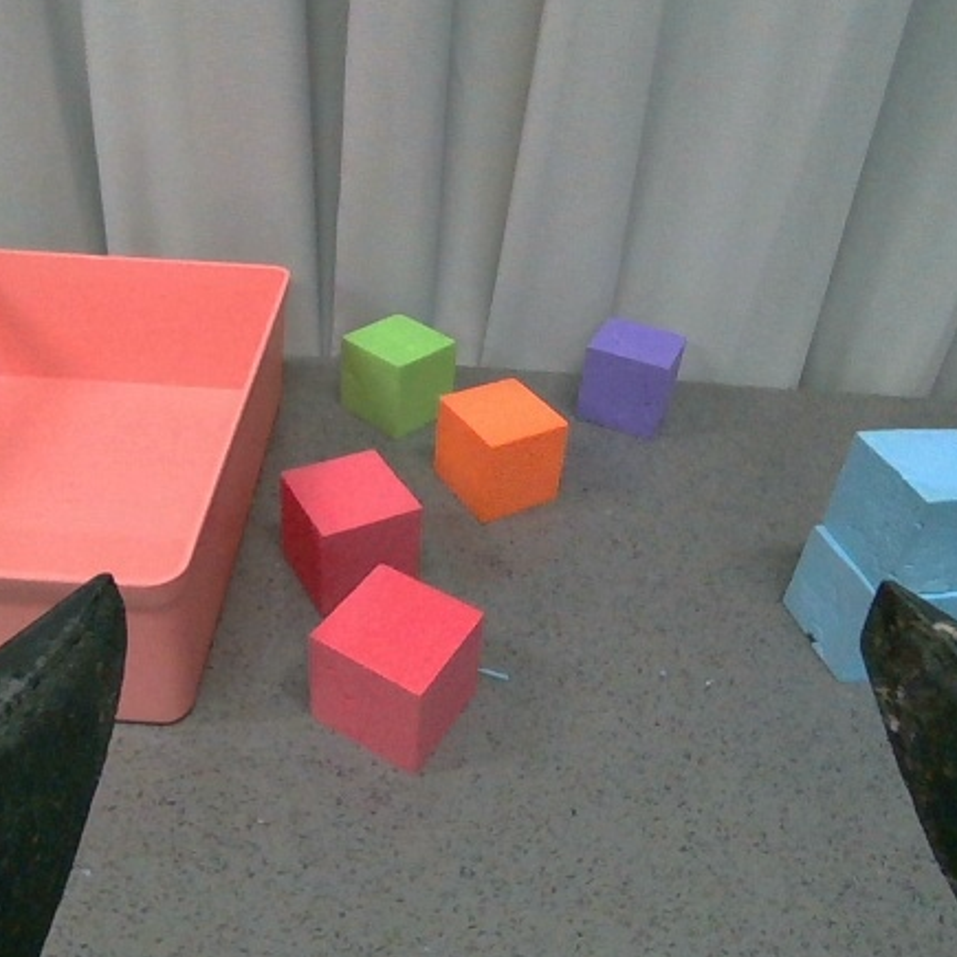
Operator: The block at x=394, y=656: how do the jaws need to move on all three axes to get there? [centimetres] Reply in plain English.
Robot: Move the gripper 1.5 centimeters left, 20.5 centimeters down and 21.0 centimeters forward.
